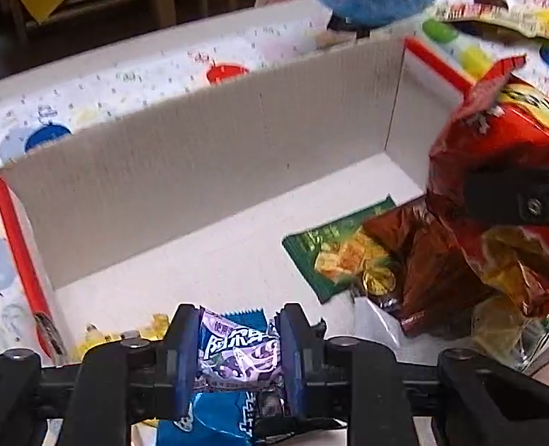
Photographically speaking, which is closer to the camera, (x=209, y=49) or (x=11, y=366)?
(x=11, y=366)

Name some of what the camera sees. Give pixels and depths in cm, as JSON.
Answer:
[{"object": "purple candy wrapper", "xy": [239, 347], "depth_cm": 13.8}, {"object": "white cardboard box", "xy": [216, 144], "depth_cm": 31.5}]

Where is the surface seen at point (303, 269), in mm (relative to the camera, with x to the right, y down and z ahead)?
(19, 30, 339)

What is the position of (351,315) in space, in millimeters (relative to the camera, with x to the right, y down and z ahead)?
(47, 57, 320)

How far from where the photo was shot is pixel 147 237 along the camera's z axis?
1.098ft

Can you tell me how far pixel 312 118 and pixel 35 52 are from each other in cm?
180.5

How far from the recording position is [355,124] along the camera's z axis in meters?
0.376

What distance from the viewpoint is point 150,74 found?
477 mm

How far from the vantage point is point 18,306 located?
31.0 cm

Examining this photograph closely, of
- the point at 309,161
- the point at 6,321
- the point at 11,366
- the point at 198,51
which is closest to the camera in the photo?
the point at 11,366

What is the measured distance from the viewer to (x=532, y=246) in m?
0.169

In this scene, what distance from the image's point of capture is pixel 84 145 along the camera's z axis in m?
0.264

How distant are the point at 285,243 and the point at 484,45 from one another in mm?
367

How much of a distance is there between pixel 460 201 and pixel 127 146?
0.181 metres

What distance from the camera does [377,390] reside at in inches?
3.36

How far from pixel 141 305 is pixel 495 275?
213 mm

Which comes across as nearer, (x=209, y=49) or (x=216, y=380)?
(x=216, y=380)

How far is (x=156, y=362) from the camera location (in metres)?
0.104
